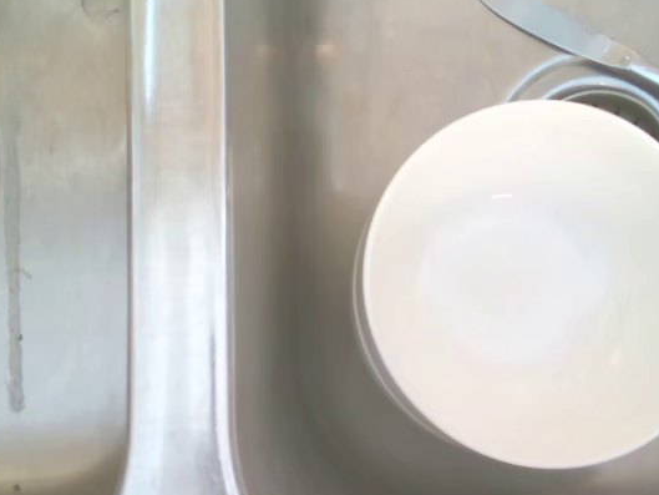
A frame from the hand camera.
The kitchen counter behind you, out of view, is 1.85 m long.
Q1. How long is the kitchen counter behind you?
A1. 1.85 m

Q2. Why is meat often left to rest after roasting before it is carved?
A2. Resting helps the meat hold on to its juices, so less runs out when it is cut.

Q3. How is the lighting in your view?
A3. The scene is brightly lit, with the white surface looking nearly washed out and few details showing on it.

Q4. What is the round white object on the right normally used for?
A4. It looks like a bowl, which is normally used for holding or serving food.

Q5. Checking: how far is the surface at (x=654, y=4) from my camera right now, in cm? Format: JSON
A5. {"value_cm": 42.4}

Q6. For my depth test, please say which of the surface at (x=444, y=427) and the surface at (x=30, y=59) is the farther object. Format: JSON
A6. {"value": "surface at (x=30, y=59)"}

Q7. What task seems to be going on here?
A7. Probably clearing or washing dishes.

Q8. Depth to the knife @ (x=586, y=43), please. I need it in cm. Format: JSON
A8. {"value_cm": 42.2}

Q9. How long would a straight line from the knife @ (x=586, y=43) to the surface at (x=444, y=427) be, in cm? Format: JSON
A9. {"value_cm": 24.3}

